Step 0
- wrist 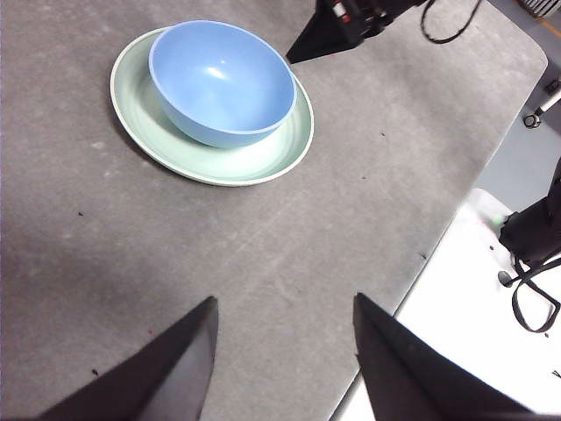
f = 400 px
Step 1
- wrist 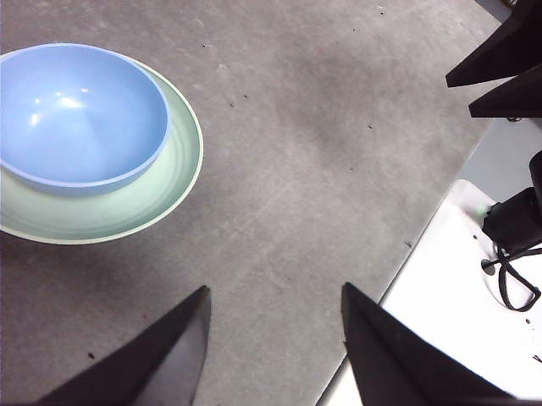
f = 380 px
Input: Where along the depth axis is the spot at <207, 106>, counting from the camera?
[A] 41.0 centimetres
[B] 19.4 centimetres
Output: A
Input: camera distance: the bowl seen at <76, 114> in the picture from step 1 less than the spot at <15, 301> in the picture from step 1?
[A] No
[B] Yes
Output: A
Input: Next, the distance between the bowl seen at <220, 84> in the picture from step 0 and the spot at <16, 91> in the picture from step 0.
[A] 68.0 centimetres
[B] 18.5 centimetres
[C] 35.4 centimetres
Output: B
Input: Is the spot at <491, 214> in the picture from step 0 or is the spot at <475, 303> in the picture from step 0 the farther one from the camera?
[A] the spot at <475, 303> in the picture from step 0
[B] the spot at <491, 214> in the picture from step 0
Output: B
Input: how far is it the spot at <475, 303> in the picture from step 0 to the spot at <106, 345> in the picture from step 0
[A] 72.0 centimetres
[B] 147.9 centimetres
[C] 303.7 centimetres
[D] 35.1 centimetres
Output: D
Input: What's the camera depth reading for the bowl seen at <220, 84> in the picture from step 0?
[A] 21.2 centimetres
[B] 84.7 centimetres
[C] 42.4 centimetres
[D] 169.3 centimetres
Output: C
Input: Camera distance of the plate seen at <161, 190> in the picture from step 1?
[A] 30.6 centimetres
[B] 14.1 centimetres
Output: A
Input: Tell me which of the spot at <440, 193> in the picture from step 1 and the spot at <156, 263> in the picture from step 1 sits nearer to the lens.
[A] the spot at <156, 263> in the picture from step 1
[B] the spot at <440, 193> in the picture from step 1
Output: A
